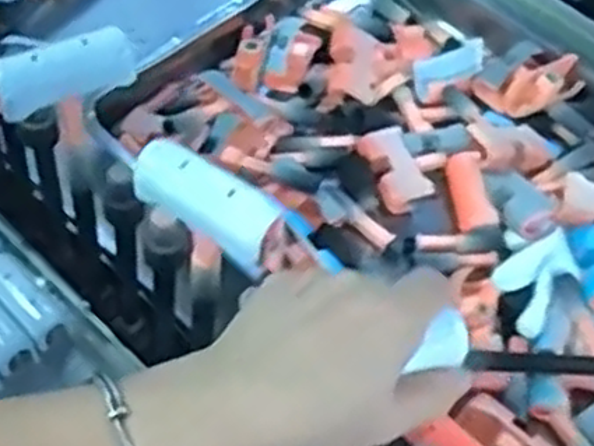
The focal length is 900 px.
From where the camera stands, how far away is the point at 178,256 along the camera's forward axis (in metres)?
0.52

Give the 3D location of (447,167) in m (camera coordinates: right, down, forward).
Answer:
(0.128, -0.048, 0.794)

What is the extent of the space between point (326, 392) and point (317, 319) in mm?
30

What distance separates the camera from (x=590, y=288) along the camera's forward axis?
717mm

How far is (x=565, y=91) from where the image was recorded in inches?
32.86

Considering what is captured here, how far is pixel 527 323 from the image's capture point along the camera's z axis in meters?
0.70

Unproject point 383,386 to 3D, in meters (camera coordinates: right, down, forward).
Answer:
(0.034, 0.066, 0.370)

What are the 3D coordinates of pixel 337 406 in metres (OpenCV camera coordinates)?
(0.015, 0.071, 0.356)

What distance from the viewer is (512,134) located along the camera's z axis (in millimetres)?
787

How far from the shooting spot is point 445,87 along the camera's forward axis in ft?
2.77

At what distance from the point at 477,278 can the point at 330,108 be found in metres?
0.21

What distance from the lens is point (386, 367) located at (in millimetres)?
370

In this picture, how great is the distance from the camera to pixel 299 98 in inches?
32.00

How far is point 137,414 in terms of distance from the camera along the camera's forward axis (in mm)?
345

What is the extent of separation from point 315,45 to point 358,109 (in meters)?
0.08

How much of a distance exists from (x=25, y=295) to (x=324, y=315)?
331 mm
